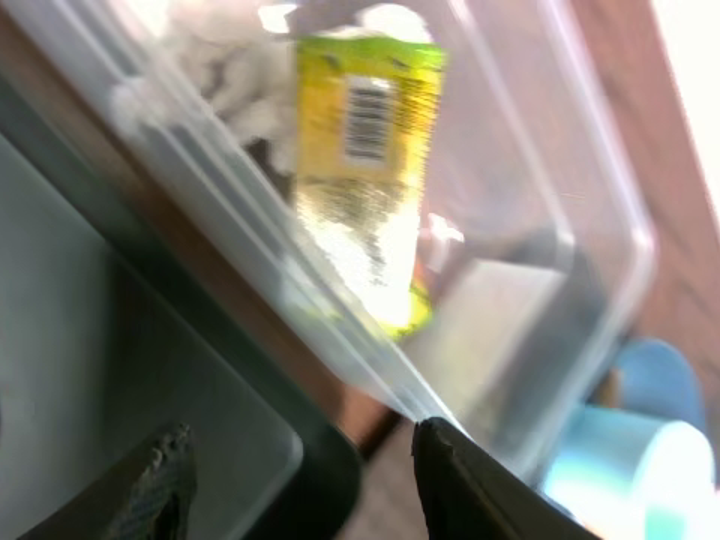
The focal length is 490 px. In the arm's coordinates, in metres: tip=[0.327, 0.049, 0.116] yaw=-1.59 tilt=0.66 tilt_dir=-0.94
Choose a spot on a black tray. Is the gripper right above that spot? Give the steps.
Black tray: at (105, 354)
Spot straight below the gripper: (142, 332)
Gap right in the image ≈ -0.014 m
Gap up in the image ≈ -0.007 m
Image right, in the arm's axes = (cos(yaw), sin(yaw)) = (cos(-1.59), sin(-1.59)) = (-0.019, -1.000)
Image up, in the arm's axes = (-sin(yaw), cos(yaw)) = (1.000, -0.019)
Move = gap right * image right + gap up * image up = -0.014 * (-0.019, -1.000) + (-0.007) * (1.000, -0.019) = (-0.007, 0.014) m
Goal = tip + move = (0.327, 0.049) + (-0.007, 0.014) = (0.320, 0.063) m
Length of the move = sqrt((-0.007)^2 + 0.014^2) = 0.016 m
Lined up (within 0.02 m)? 0.016 < 0.02, so yes
